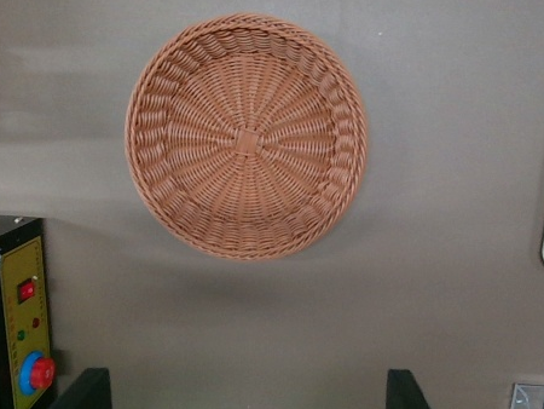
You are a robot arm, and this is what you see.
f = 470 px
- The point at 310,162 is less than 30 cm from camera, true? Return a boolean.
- false
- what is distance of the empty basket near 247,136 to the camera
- 61.1 cm
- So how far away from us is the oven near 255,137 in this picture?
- not in frame
